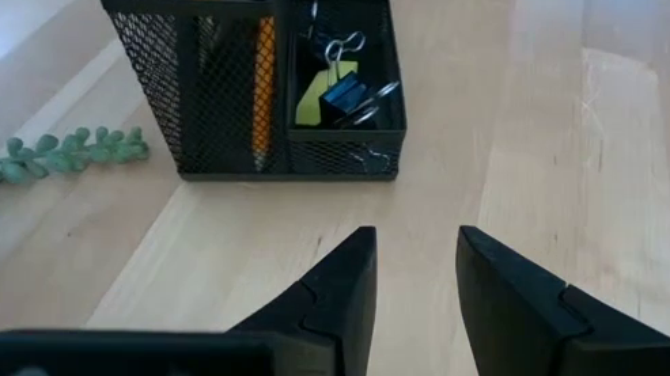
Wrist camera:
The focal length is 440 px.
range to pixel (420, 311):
0.182 metres.
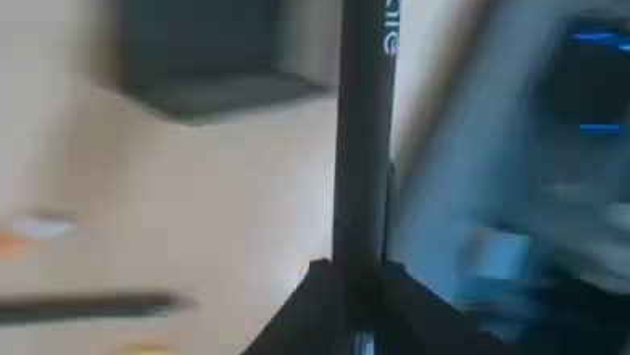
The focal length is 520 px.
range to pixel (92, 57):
0.229 metres.
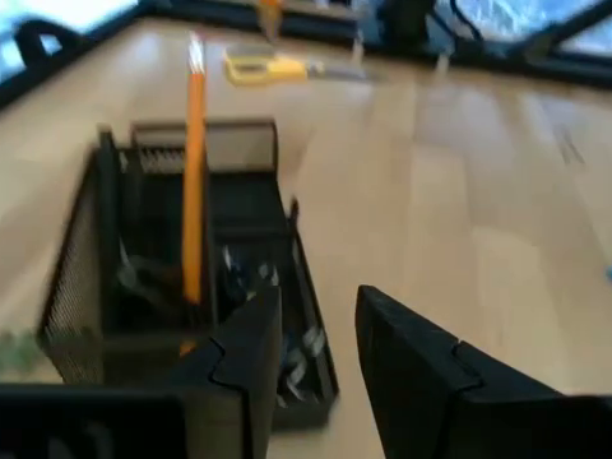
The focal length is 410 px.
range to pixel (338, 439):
0.200 metres.
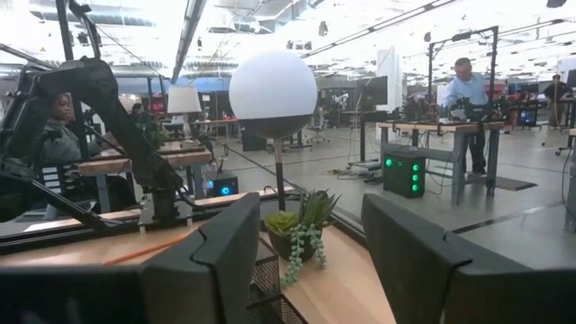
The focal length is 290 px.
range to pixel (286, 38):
4.816 metres.
